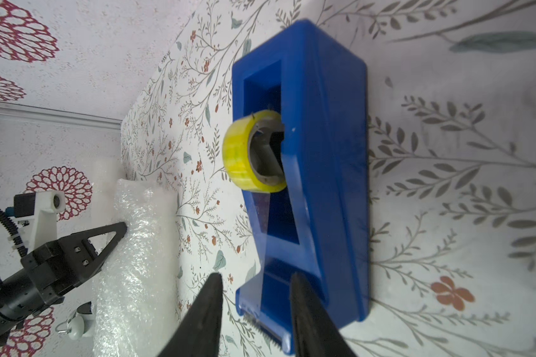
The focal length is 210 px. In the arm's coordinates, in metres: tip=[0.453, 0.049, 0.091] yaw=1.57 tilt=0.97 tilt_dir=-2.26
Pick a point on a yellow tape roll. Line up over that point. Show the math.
Yellow tape roll: at (237, 150)
Where the gripper would land: (298, 270)
Gap right in the picture ≈ -0.010 m
Gap up in the picture ≈ 0.058 m
Picture right, in the arm's axes = (cos(yaw), sin(yaw)) = (cos(1.57), sin(1.57)) = (0.001, 1.000)
Picture up, in the arm's axes = (-sin(yaw), cos(yaw)) = (-1.000, 0.001)
Move = gap right · picture right + gap up · picture up = -0.010 · (0.001, 1.000) + 0.058 · (-1.000, 0.001) = (-0.058, -0.010) m
Target = tip + move = (0.453, 0.049) + (-0.058, -0.010) = (0.395, 0.039) m
Length of the move = √((-0.058)² + (-0.010)²) = 0.059 m
Lined up already (within 0.02 m)? 0.059 ≥ 0.02, so no
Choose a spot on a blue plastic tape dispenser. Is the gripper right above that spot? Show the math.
Blue plastic tape dispenser: at (326, 144)
Where the gripper would land: (298, 270)
Gap right in the picture ≈ 0.020 m
Gap up in the picture ≈ 0.061 m
Picture right, in the arm's axes = (cos(yaw), sin(yaw)) = (cos(1.57), sin(1.57)) = (0.001, 1.000)
Picture up, in the arm's axes = (-sin(yaw), cos(yaw)) = (-1.000, 0.001)
Move = gap right · picture right + gap up · picture up = 0.020 · (0.001, 1.000) + 0.061 · (-1.000, 0.001) = (-0.061, 0.020) m
Target = tip + move = (0.453, 0.049) + (-0.061, 0.020) = (0.392, 0.069) m
Length of the move = √((-0.061)² + 0.020²) = 0.064 m
Lined up (within 0.02 m)? 0.064 ≥ 0.02, so no
